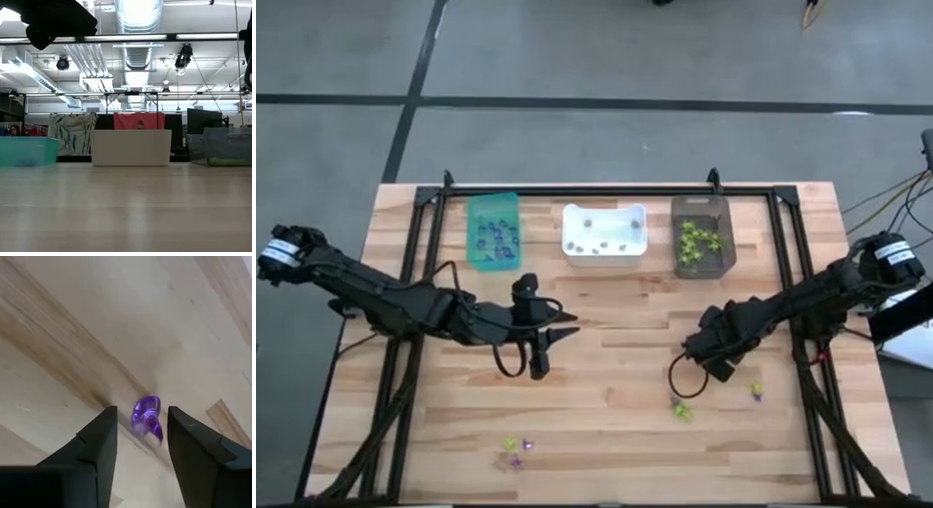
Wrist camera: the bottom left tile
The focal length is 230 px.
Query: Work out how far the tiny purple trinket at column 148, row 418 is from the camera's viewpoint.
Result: 120 millimeters
